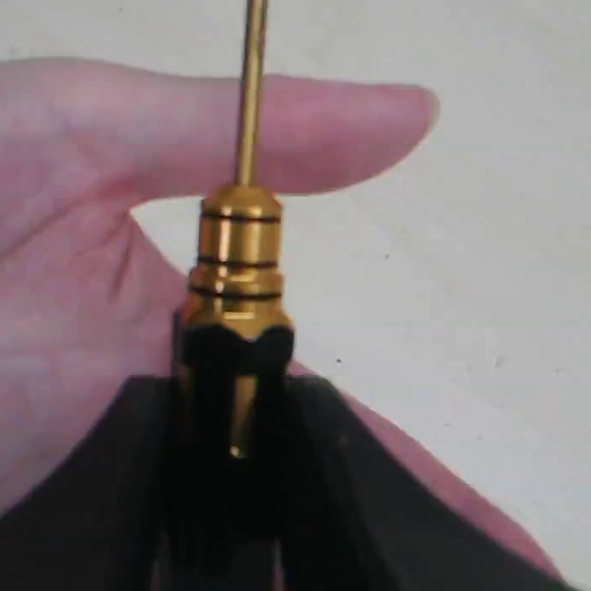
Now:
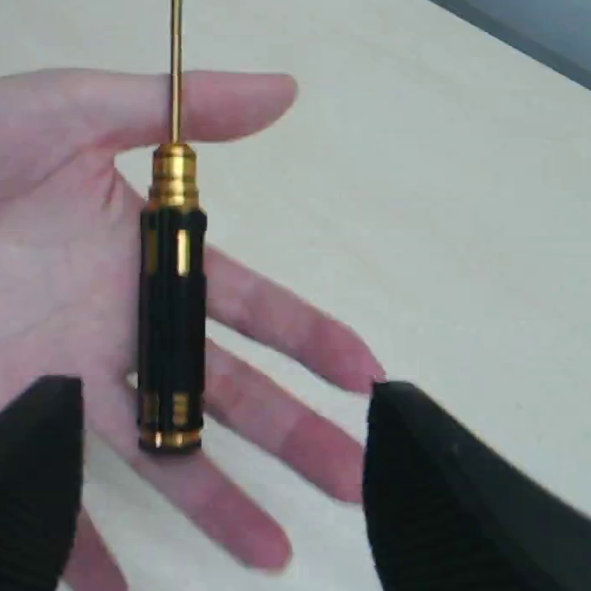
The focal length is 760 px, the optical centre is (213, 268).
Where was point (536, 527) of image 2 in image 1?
on the gripper
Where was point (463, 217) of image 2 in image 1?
[566, 209]
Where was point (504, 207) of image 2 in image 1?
out of view
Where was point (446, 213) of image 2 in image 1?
[544, 203]
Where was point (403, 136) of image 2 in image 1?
[491, 100]
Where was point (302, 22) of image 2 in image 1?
out of view
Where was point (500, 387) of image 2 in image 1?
out of view
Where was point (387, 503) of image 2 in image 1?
on the gripper
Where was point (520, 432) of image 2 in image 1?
out of view
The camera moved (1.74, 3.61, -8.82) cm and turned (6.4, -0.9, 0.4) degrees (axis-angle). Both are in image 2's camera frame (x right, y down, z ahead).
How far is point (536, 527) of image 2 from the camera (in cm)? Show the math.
Same point in image 1: it moves with the camera, so can't triangulate
Depth by eye ≈ 7.5 cm
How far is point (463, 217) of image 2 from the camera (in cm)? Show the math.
Same point in image 1: (566, 209)
Lens distortion: small
Without the rotation = (566, 209) rotated by (-6.4, 0.9, -0.4) degrees = (580, 291)
Parallax in x = 580 - 463 = 117 px
Pixels from centre = 580 - 213 = 367 px
Depth = (focal length · move right - pixels from centre · move ahead) / parallax = (760 · 1.74 - 367 · (-8.82)) / 117 = (1322.4 - (-3236.94)) / 117 = 4559.34 / 117 = 39.0 cm
